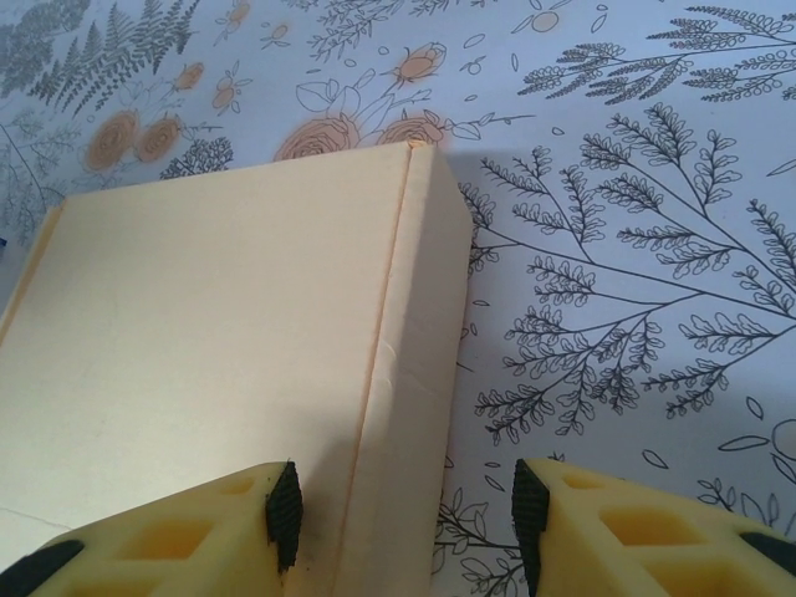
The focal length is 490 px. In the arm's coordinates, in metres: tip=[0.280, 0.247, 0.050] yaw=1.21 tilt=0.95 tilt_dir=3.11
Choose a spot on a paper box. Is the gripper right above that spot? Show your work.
Paper box: at (208, 326)
Going straight down, the gripper lands at: (466, 493)
Error right in the image ≈ -0.050 m
Error up in the image ≈ 0.039 m
Image right, in the arm's axes = (cos(yaw), sin(yaw)) = (cos(1.21), sin(1.21)) = (0.353, 0.936)
Image up, in the arm's axes = (-sin(yaw), cos(yaw)) = (-0.936, 0.353)
Move = error right · image right + error up · image up = -0.050 · (0.353, 0.936) + 0.039 · (-0.936, 0.353) = (-0.054, -0.033) m
Goal = tip + move = (0.280, 0.247) + (-0.054, -0.033) = (0.226, 0.214) m
Length of the move = √((-0.054)² + (-0.033)²) = 0.063 m
Lined up (within 0.02 m)? 0.063 ≥ 0.02, so no
